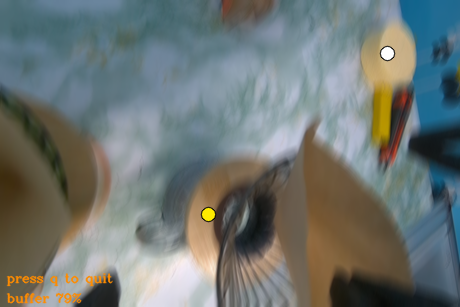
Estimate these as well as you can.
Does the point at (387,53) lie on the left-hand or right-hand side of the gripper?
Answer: Easy: right.
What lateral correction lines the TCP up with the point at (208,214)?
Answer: Maybe 0.9 centimetres left.
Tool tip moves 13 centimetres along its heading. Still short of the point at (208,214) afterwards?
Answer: No.
